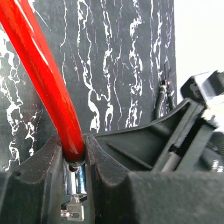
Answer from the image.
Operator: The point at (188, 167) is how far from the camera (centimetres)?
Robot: 18.1cm
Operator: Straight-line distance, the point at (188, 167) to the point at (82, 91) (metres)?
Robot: 0.179m
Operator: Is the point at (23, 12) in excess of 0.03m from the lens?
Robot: yes
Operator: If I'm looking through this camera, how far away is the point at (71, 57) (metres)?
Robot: 0.285m
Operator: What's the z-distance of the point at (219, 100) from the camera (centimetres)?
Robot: 22.9cm
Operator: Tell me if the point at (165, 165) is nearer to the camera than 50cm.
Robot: yes
